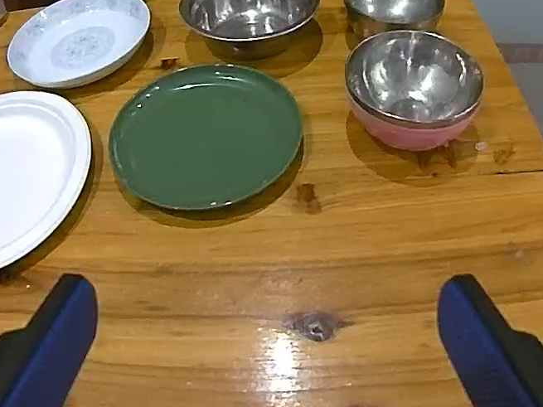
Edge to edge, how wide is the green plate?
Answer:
18 centimeters
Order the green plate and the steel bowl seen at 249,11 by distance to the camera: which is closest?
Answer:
the green plate
